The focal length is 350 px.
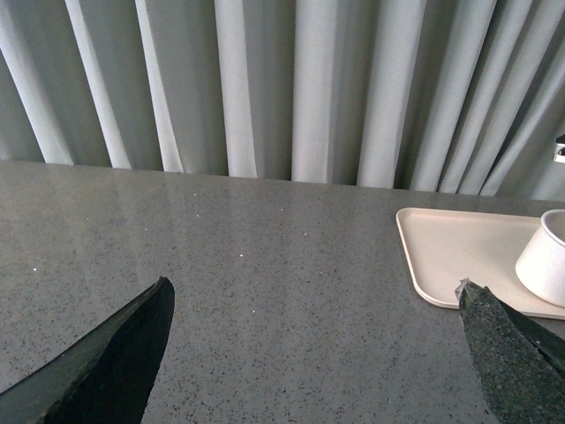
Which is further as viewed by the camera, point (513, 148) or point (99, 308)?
point (513, 148)

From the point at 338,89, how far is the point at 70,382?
60.4cm

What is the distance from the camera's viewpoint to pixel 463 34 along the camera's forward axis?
1.702ft

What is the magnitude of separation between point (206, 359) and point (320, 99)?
448 millimetres

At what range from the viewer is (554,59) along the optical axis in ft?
1.759

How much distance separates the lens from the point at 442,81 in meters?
0.571

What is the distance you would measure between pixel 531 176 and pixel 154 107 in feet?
2.360

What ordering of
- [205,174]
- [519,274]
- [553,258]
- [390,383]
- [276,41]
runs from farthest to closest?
[205,174] > [276,41] > [519,274] > [553,258] > [390,383]

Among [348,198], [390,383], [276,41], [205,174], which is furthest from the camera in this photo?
[205,174]

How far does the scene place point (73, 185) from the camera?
67.4 centimetres

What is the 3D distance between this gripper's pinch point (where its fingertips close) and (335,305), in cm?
33.1

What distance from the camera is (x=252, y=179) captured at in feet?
2.322

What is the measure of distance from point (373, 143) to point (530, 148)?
28.0 cm

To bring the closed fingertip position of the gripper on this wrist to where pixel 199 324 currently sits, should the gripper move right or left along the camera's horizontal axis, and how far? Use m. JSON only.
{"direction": "left", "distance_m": 0.099}

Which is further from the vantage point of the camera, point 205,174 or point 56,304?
point 205,174

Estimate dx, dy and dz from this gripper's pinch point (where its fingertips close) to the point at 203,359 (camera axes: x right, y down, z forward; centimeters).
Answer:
(-8.7, 12.1, 24.9)

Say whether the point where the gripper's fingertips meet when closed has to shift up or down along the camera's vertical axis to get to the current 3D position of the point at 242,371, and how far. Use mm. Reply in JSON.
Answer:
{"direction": "down", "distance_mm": 128}

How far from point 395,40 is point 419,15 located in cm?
4.4

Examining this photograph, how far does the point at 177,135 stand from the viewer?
660 millimetres

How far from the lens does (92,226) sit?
55.3cm

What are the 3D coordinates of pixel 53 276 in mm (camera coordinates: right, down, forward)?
(-296, 76, 453)

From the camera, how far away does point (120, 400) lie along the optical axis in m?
0.074

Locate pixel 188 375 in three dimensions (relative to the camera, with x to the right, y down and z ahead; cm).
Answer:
(-8.9, 15.2, 33.5)

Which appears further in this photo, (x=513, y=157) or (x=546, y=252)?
(x=513, y=157)

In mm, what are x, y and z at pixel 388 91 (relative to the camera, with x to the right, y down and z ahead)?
(178, -209, 583)

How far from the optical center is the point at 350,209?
614 millimetres

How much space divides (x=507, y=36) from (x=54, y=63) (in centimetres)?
76.3
